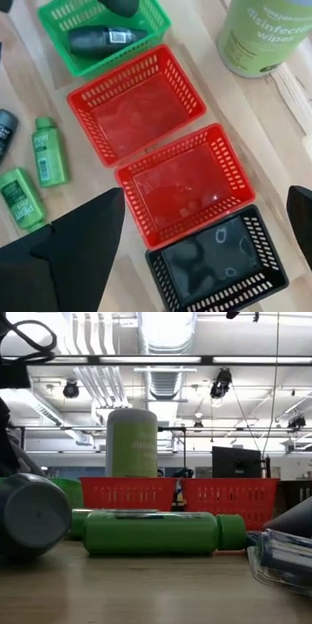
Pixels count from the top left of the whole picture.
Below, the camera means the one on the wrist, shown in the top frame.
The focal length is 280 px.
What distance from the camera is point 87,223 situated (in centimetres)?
7.7

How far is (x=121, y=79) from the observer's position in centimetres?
40.2

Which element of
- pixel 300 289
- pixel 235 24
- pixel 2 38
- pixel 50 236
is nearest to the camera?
pixel 50 236

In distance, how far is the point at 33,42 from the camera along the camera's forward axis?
1.485 ft

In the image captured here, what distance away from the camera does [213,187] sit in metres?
0.410

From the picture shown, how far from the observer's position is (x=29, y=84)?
0.443 m

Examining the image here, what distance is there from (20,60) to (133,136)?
0.208 metres

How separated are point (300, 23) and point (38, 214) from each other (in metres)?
0.395

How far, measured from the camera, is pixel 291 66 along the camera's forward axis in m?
0.434

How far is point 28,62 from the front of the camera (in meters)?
0.448

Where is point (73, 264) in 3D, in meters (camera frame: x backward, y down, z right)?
(-0.069, 0.026, -0.019)

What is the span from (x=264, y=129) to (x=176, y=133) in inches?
5.38

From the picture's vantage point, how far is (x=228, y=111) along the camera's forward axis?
0.428 meters

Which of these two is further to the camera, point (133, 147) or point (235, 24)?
point (133, 147)

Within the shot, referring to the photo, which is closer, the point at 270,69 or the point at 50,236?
the point at 50,236

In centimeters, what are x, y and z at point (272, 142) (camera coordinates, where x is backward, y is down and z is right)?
(-41.8, -2.1, 17.9)

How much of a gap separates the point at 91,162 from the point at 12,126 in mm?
119
